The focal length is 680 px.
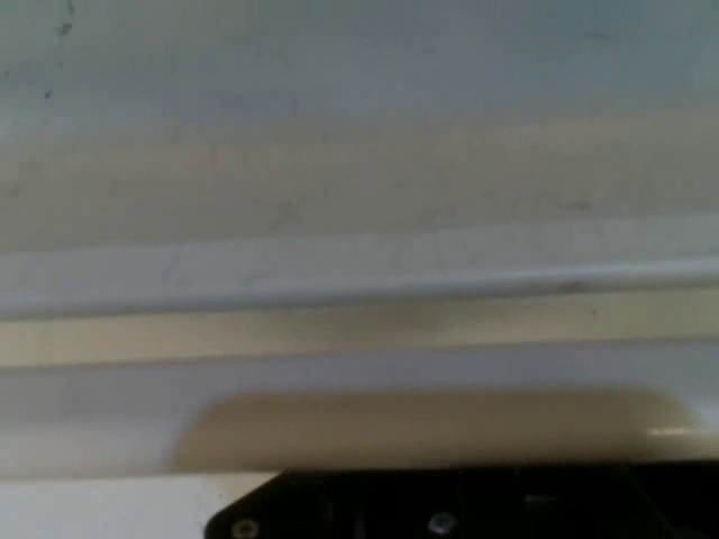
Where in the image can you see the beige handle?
[427,428]

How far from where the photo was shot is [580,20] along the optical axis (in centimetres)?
28.3

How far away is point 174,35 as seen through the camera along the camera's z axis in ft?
0.96

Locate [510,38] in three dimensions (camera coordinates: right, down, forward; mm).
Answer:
(62, -95, 283)

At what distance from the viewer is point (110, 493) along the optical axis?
269 millimetres

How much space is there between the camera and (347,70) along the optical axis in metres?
0.28

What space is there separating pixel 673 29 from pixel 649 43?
0.039 ft

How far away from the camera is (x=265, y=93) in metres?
0.28

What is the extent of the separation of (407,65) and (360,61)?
20 millimetres

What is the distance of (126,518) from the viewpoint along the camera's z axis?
10.50 inches

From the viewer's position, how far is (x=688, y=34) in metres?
0.28

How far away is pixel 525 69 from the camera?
278mm

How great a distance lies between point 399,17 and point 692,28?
119 mm

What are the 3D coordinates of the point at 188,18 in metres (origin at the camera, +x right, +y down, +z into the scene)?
(-0.074, -0.108, 0.294)
